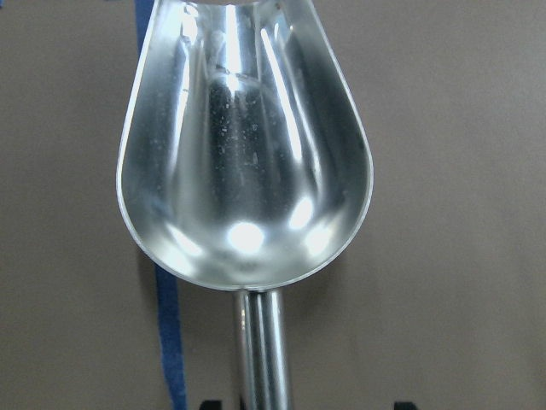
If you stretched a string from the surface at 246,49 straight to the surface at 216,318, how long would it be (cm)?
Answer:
13.0cm
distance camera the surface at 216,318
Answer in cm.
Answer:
18.4cm
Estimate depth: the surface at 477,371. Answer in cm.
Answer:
18.8cm
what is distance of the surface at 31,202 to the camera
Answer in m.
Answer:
0.187m
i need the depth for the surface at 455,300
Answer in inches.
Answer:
7.6in
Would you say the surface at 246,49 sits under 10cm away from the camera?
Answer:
no
